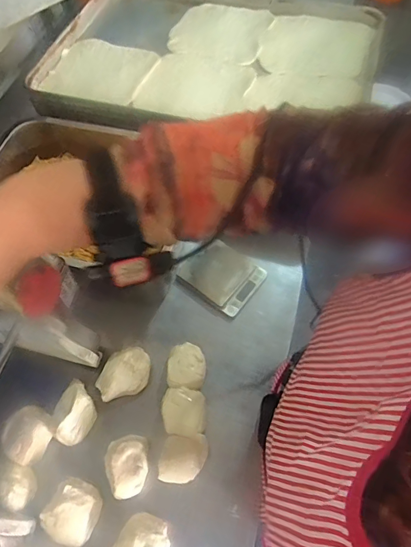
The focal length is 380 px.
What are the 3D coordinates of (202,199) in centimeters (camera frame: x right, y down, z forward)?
(-0.2, -5.3, 27.2)

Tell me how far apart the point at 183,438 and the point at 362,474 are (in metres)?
0.338

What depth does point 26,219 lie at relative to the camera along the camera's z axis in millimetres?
239

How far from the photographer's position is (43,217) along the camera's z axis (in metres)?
0.242

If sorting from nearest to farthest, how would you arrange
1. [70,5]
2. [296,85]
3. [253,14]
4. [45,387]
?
1. [45,387]
2. [296,85]
3. [253,14]
4. [70,5]

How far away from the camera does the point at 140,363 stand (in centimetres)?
57.4

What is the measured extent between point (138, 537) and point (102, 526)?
13.6 centimetres

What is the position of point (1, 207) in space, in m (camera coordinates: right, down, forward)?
(-0.128, -0.042, 0.235)

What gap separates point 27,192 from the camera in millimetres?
242

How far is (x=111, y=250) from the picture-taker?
0.286 metres

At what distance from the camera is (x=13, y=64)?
3.355 ft

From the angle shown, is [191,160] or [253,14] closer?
[191,160]

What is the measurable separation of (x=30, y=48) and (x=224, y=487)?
3.861ft

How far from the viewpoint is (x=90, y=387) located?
1.989ft

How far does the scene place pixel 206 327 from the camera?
624mm

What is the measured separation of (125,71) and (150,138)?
0.540 metres

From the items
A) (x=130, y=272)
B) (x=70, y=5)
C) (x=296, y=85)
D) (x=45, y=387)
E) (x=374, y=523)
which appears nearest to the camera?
(x=374, y=523)

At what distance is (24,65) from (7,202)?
3.440 ft

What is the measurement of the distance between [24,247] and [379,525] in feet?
0.872

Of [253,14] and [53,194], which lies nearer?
[53,194]

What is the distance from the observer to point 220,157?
26.8cm

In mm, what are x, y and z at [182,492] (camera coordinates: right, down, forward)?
(-30, 293, 519)

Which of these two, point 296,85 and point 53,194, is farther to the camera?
point 296,85
